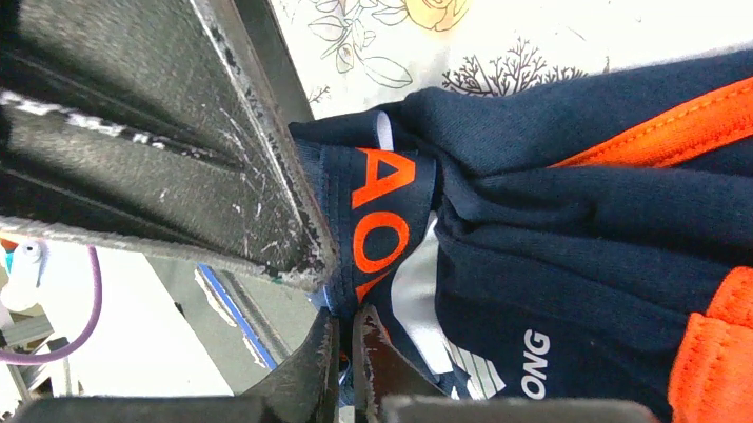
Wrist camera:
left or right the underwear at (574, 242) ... right
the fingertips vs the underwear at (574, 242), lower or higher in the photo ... lower
